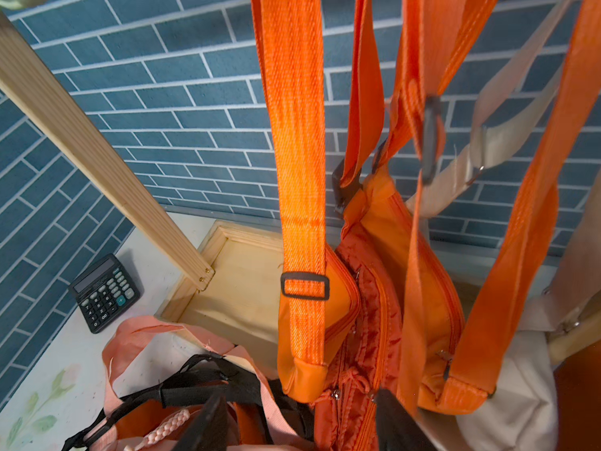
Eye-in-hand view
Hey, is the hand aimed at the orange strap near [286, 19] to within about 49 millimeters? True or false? False.
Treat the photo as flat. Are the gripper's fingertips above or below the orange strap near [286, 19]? In the photo, the gripper's fingertips are below the orange strap near [286, 19].
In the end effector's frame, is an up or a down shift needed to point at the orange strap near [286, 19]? It's up in the gripper's frame.
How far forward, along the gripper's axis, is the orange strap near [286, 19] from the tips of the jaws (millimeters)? Approximately 72 millimeters.
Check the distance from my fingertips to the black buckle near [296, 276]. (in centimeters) Close to 8.6 centimeters.
